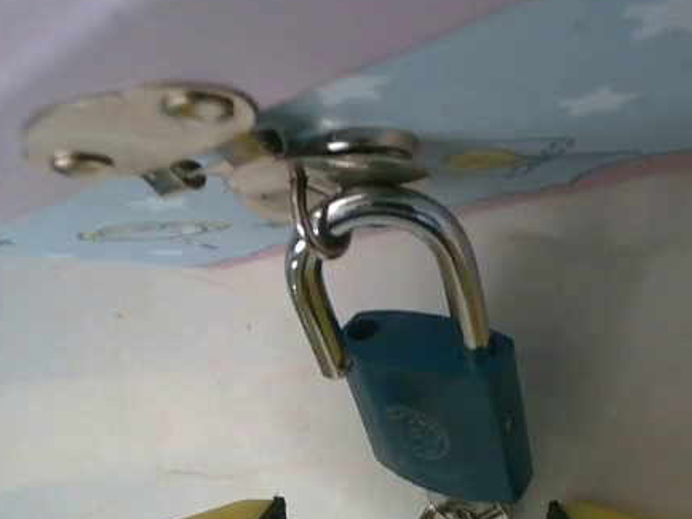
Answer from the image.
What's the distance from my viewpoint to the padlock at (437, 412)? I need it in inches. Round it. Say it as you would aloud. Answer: Three inches.
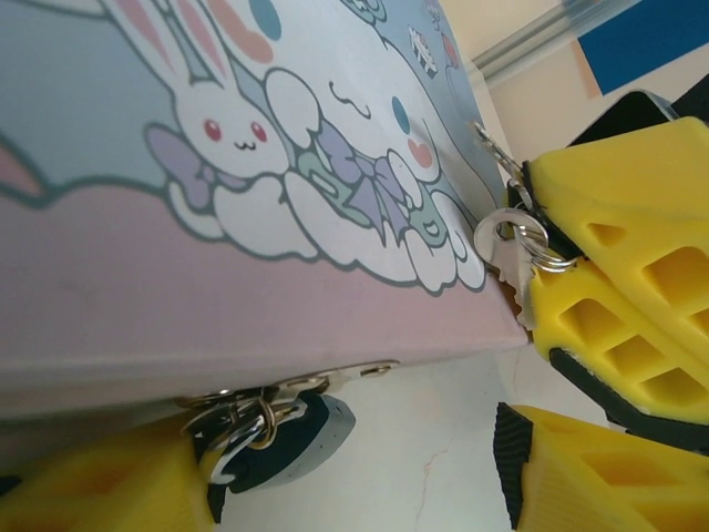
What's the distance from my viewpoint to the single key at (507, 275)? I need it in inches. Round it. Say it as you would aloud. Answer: Four inches.
